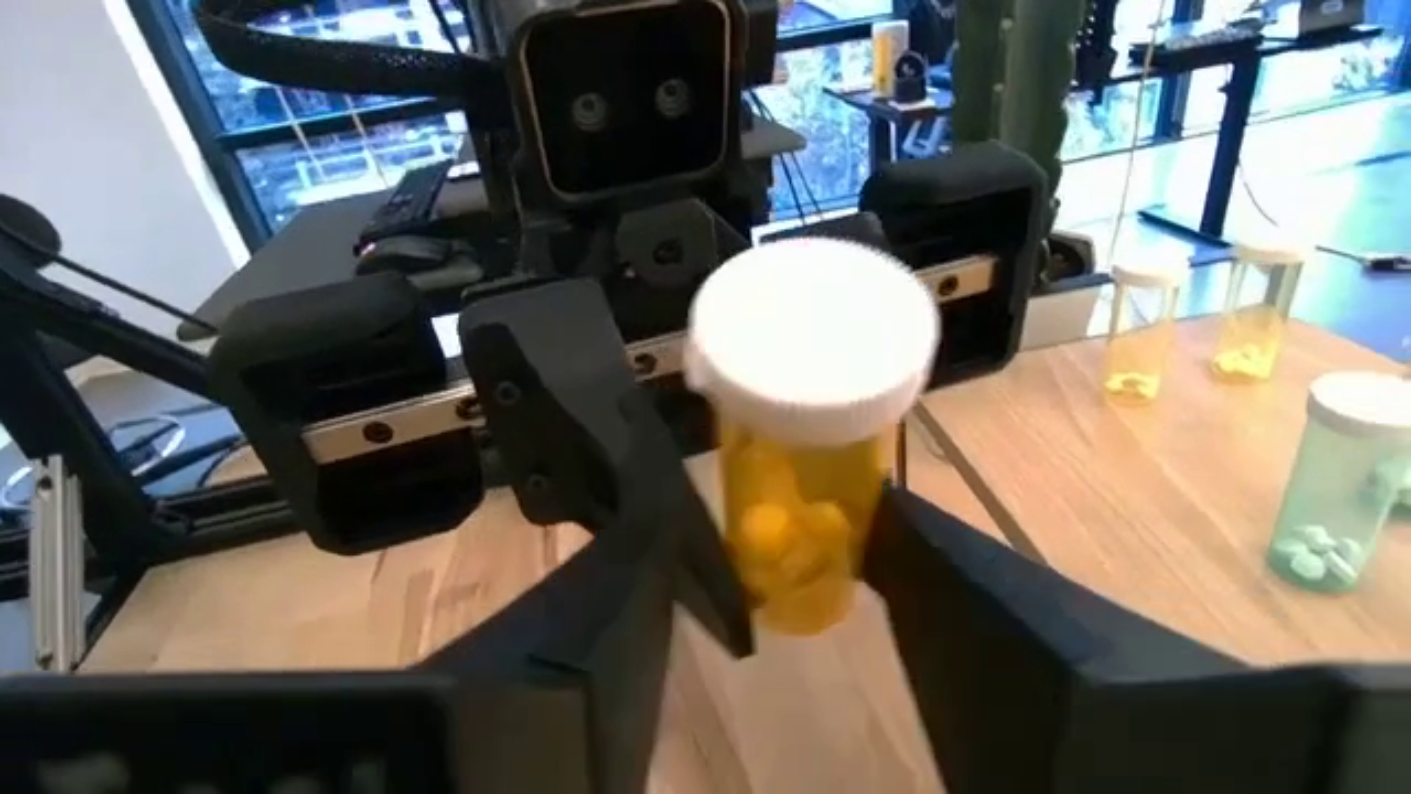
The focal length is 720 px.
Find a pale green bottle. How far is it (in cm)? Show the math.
Pixel: (1334, 497)
Edges: (1320, 590), (1375, 372)
Size in the image = sqrt((1375 - 1320)**2 + (590 - 372)**2) = 225 px
Physical size ~ 6.7 cm
Depth = focal length * physical size / size in the image = 720 * 6.7 / 225 = 21.4 cm
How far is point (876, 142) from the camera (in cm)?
235.5
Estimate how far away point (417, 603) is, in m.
0.468
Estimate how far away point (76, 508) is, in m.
0.488
